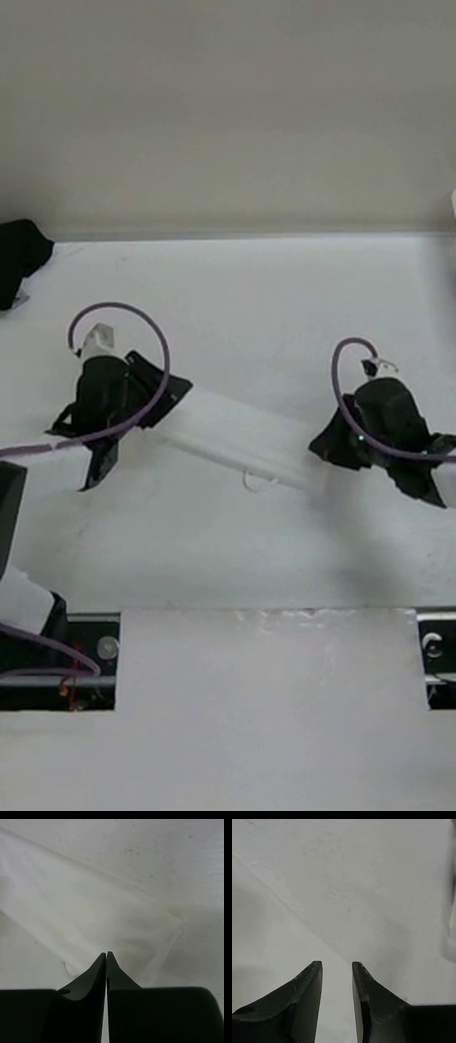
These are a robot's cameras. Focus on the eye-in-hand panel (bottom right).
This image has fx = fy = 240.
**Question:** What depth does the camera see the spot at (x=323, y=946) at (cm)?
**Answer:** 24.7 cm.

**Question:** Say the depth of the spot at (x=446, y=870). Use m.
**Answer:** 0.554 m.

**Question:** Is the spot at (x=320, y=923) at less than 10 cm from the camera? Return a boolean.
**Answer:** False

